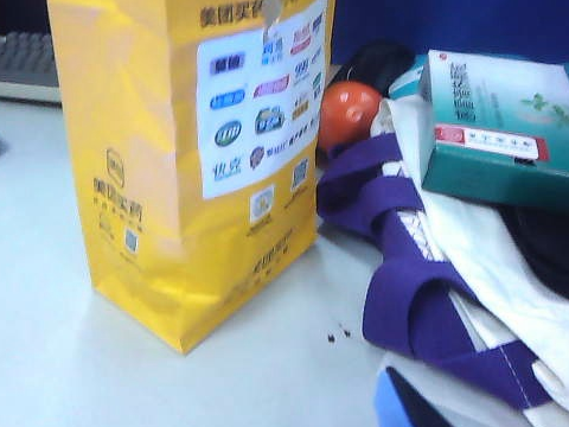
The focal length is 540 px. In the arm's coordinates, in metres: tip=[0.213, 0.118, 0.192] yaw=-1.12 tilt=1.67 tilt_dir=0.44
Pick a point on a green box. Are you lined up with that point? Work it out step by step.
Green box: pixel (504, 126)
Where the gripper would land if it went straight down: below the image
Offset right in the image ≈ 0.196 m
Offset up in the image ≈ 0.279 m
Image right, in the arm's axes = (cos(yaw), sin(yaw)) = (cos(-1.12), sin(-1.12)) = (0.436, -0.900)
Image up, in the arm's axes = (-sin(yaw), cos(yaw)) = (0.900, 0.436)
Move = offset right * image right + offset up * image up = 0.196 * (0.436, -0.900) + 0.279 * (0.900, 0.436) = (0.337, -0.055) m
New position = tip + move = (0.213, 0.118) + (0.337, -0.055) = (0.550, 0.063) m
Length of the move = sqrt(0.337^2 + (-0.055)^2) = 0.341 m
Lined up (within 0.02 m)? 0.341 >= 0.02, so no
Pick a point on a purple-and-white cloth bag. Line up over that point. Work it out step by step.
Purple-and-white cloth bag: pixel (440, 276)
Where the gripper would land if it went straight down: below the image
Offset right in the image ≈ 0.124 m
Offset up in the image ≈ 0.173 m
Image right, in the arm's axes = (cos(yaw), sin(yaw)) = (cos(-1.12), sin(-1.12)) = (0.436, -0.900)
Image up, in the arm's axes = (-sin(yaw), cos(yaw)) = (0.900, 0.436)
Move = offset right * image right + offset up * image up = 0.124 * (0.436, -0.900) + 0.173 * (0.900, 0.436) = (0.210, -0.036) m
New position = tip + move = (0.213, 0.118) + (0.210, -0.036) = (0.423, 0.082) m
Length of the move = sqrt(0.210^2 + (-0.036)^2) = 0.213 m
Already lined up (within 0.02 m)? 0.213 >= 0.02, so no
